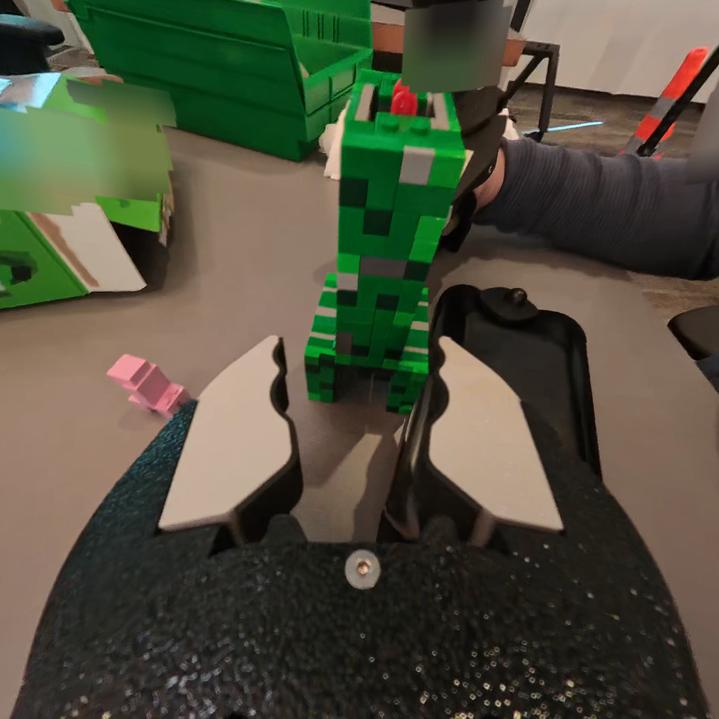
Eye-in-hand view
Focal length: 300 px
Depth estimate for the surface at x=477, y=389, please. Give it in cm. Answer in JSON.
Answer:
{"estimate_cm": 9.5}
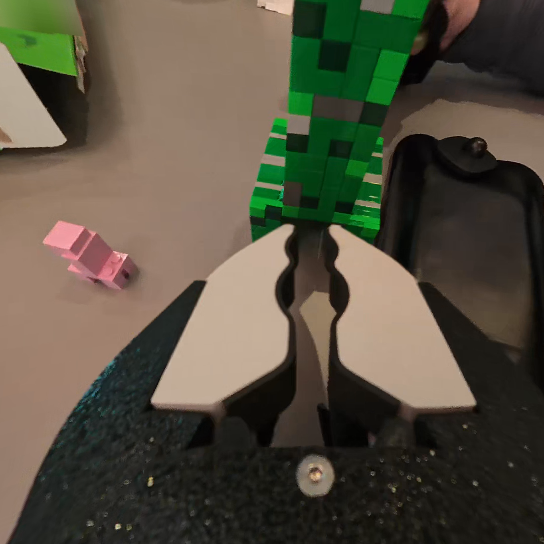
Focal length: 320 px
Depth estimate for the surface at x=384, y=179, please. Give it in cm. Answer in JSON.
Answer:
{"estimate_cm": 22.7}
